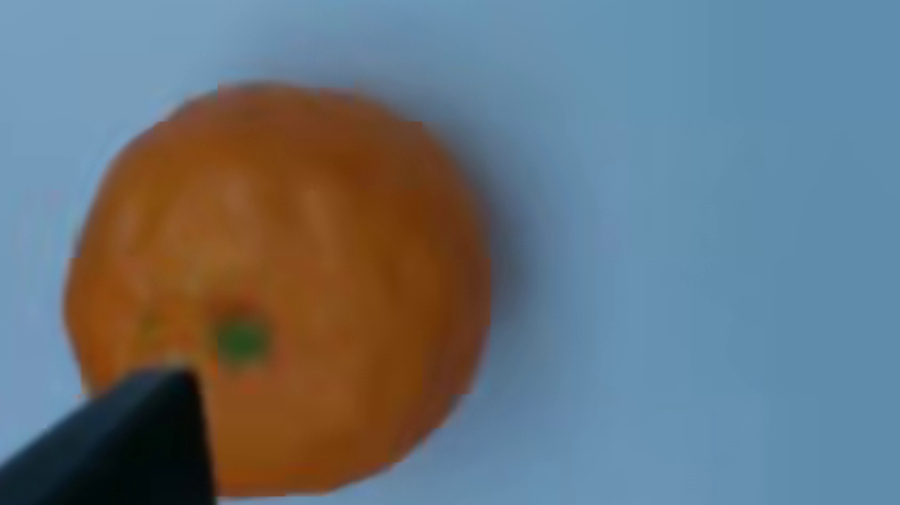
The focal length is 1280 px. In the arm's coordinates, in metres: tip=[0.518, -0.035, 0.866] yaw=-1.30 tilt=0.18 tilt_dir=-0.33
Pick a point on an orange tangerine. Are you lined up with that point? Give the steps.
Orange tangerine: pixel (274, 278)
Spot straight below the gripper: (572, 82)
Gap right in the picture ≈ -0.050 m
Gap up in the picture ≈ -0.014 m
Picture right, in the arm's axes = (cos(yaw), sin(yaw)) = (cos(-1.30), sin(-1.30)) = (0.267, -0.964)
Picture up, in the arm's axes = (-sin(yaw), cos(yaw)) = (0.964, 0.267)
Move = gap right × picture right + gap up × picture up = -0.050 × (0.267, -0.964) + (-0.014) × (0.964, 0.267) = (-0.027, 0.044) m
Target = tip + move = (0.518, -0.035) + (-0.027, 0.044) = (0.491, 0.009) m
Length of the move = √((-0.027)² + 0.044²) = 0.052 m
Lined up (within 0.02 m)? 0.052 ≥ 0.02, so no
